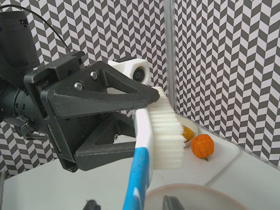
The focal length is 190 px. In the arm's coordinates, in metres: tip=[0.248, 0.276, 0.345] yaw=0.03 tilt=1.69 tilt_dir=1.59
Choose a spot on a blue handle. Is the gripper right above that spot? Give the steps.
Blue handle: at (135, 200)
Spot straight below the gripper: (129, 204)
Gap right in the picture ~ 0.003 m
Gap up in the picture ~ -0.008 m (measured in the arm's xy plane; from this camera angle, the point appears above the landing spot)
Picture right, in the arm's axes = (cos(yaw), sin(yaw)) = (cos(0.03), sin(0.03)) = (1.000, 0.030)
Picture up, in the arm's axes = (-sin(yaw), cos(yaw)) = (-0.030, 1.000)
Move = gap right * picture right + gap up * picture up = 0.003 * (1.000, 0.030) + (-0.008) * (-0.030, 1.000) = (0.003, -0.008) m
Target = tip + move = (0.248, 0.276) + (0.003, -0.008) = (0.251, 0.268) m
Distance to move = sqrt(0.003**2 + (-0.008)**2) = 0.009 m
Lined up (within 0.02 m)? 0.009 < 0.02, so yes
